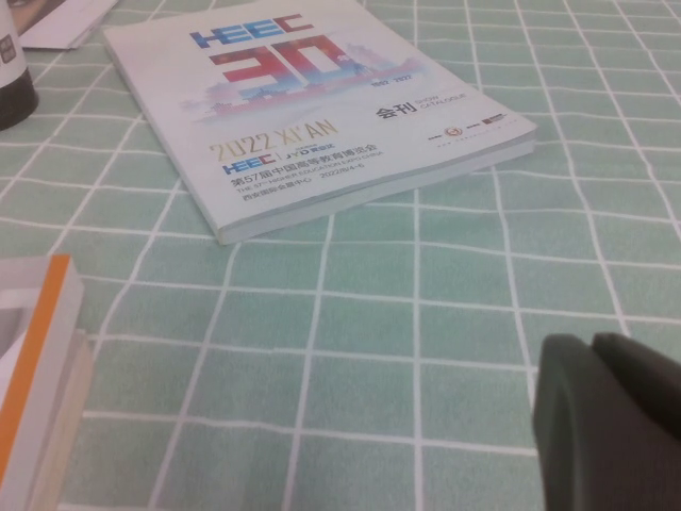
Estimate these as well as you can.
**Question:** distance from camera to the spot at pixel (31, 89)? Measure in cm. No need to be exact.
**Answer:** About 45 centimeters.

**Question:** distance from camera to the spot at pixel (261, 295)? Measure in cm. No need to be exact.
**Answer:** About 31 centimeters.

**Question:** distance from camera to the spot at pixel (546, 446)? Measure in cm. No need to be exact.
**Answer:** About 11 centimeters.

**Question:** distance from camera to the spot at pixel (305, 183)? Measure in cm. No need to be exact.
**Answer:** About 37 centimeters.

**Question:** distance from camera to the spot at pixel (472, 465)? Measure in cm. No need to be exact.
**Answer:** About 24 centimeters.

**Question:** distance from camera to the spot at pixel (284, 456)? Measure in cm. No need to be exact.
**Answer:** About 24 centimeters.

